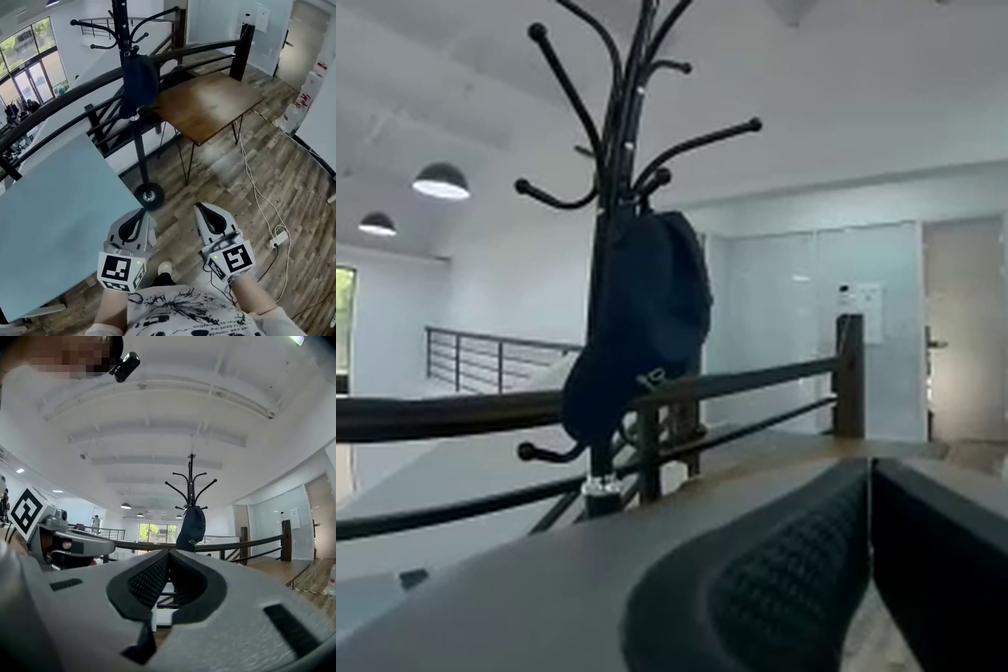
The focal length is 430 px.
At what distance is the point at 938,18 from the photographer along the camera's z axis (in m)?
1.99

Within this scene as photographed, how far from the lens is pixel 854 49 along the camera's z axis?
2430 millimetres

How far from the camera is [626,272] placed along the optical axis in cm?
51.0

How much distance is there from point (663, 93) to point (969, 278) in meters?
3.60

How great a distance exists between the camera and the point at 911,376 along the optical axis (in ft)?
13.14

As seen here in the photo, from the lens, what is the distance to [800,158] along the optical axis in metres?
2.78

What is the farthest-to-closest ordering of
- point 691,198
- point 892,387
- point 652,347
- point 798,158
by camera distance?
point 892,387
point 691,198
point 798,158
point 652,347

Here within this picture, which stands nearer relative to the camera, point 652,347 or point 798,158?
point 652,347

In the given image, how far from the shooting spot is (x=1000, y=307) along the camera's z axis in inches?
135.57

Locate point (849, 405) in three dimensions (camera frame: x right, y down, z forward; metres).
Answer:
(1.045, 0.457, 2.536)

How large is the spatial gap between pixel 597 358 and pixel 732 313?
498.2 centimetres

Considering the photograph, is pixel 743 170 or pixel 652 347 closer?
pixel 652 347

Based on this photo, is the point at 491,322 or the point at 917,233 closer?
the point at 917,233

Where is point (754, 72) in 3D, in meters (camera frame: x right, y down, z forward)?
(0.526, -2.077, 3.031)

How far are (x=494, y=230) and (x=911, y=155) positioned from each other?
17.495 feet

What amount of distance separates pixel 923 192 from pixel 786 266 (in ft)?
6.05

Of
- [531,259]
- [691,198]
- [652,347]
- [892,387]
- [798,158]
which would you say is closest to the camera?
[652,347]

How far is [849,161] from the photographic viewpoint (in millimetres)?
2519

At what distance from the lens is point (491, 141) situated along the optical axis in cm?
508.5

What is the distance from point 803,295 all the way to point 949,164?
109.57 inches

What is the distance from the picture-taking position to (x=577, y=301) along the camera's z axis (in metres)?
4.76

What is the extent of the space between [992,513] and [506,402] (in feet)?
3.99

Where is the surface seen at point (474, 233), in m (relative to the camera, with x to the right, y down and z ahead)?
(-2.804, -1.309, 6.254)
